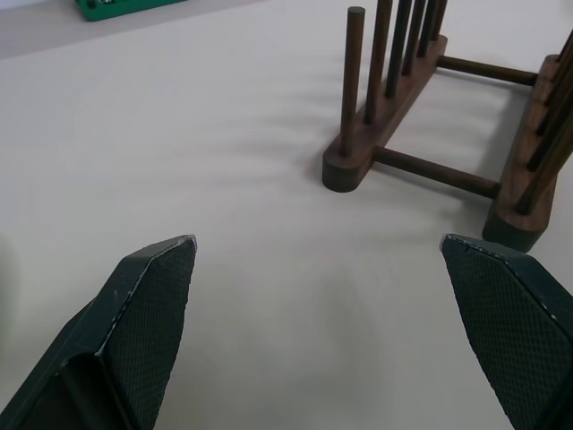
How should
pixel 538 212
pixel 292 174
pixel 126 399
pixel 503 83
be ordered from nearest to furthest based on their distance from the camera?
1. pixel 126 399
2. pixel 538 212
3. pixel 292 174
4. pixel 503 83

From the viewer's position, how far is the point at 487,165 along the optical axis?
0.731ft

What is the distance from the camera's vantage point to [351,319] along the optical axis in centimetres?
14.6

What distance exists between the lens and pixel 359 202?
0.202 metres

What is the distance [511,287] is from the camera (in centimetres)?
7.1

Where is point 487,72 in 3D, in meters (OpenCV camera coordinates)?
(0.161, -0.117, 0.282)

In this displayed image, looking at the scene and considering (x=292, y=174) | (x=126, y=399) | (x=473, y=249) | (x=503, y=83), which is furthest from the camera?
(x=503, y=83)

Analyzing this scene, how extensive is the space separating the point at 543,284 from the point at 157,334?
0.078 m

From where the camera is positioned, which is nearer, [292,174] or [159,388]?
[159,388]

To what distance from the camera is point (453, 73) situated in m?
0.310

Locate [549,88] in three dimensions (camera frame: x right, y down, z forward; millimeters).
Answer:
(183, -90, 244)

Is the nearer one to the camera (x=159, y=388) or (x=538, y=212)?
(x=159, y=388)

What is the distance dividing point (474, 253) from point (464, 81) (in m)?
0.267

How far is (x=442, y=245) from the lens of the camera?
0.338 feet

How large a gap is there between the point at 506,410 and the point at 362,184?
154mm

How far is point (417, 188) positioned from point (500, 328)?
143mm

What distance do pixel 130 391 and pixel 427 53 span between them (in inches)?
12.57

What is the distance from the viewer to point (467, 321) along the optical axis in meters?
0.089

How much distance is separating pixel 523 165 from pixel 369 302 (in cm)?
12.3

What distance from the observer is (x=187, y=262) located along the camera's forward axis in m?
0.096

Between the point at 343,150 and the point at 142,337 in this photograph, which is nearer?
the point at 142,337

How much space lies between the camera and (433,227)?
18.9 centimetres

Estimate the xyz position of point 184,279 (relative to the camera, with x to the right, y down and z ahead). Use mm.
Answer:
(-27, 17, 94)
